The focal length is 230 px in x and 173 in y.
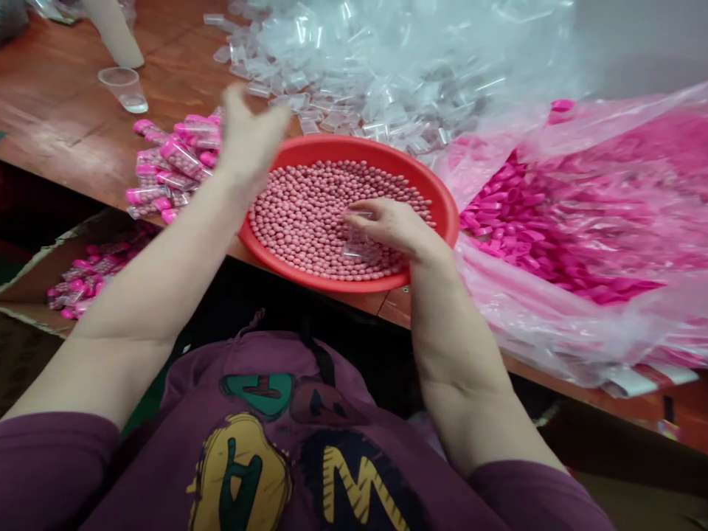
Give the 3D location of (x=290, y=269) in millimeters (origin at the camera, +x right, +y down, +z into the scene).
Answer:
(-82, 6, 291)

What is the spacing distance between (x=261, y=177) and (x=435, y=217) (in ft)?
0.952

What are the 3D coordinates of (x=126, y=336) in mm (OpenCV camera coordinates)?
(-178, 77, 144)

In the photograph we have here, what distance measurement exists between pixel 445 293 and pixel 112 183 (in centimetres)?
58.4

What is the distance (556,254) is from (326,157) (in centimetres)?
50.7

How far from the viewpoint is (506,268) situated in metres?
0.497

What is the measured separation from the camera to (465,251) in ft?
1.612

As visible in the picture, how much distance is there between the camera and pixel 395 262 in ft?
1.240

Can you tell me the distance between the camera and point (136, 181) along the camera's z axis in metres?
0.333

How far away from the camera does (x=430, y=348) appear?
30.9 centimetres

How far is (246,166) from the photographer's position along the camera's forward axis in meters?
0.175

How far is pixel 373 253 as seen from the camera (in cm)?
39.5

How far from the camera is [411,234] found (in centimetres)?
30.5

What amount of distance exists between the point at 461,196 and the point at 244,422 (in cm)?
53.1

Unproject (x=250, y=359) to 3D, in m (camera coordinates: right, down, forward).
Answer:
(-0.151, 0.186, 0.320)

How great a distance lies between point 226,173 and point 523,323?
489mm

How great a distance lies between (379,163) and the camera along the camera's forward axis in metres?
0.419
